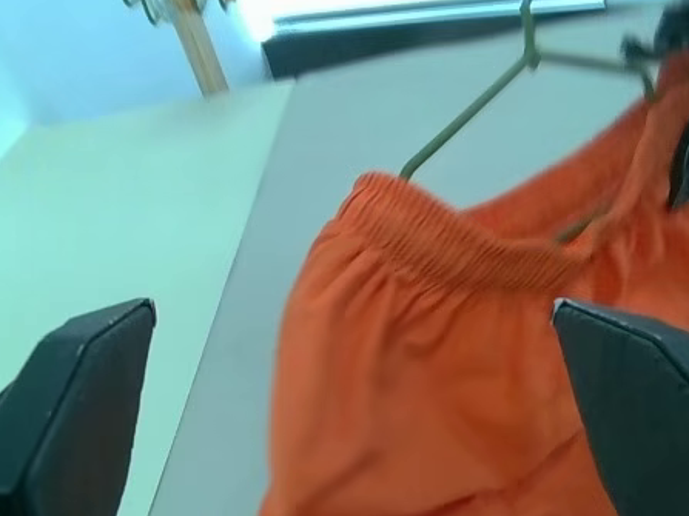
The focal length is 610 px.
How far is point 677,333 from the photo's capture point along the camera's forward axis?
86 mm

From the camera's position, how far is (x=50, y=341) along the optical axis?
7.6 centimetres

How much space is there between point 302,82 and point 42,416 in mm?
748

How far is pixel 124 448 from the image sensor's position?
8.5 cm

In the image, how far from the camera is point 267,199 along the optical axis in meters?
0.591

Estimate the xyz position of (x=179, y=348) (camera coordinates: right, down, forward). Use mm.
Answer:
(-127, 70, 461)

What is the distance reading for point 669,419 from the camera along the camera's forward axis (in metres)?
0.077

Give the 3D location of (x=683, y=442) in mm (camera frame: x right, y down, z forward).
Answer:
(40, 22, 74)

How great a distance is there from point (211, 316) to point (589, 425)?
0.411 m

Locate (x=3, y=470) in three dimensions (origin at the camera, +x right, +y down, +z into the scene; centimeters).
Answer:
(-3.4, 2.1, 5.8)

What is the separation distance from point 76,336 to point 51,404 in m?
0.015

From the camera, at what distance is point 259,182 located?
2.029 ft

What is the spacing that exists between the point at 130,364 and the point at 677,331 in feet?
0.255

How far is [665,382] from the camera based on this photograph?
78mm

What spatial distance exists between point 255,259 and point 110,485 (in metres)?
0.451

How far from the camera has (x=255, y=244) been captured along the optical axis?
54.1 centimetres

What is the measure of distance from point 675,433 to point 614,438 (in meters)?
0.015

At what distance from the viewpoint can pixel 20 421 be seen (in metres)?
0.063
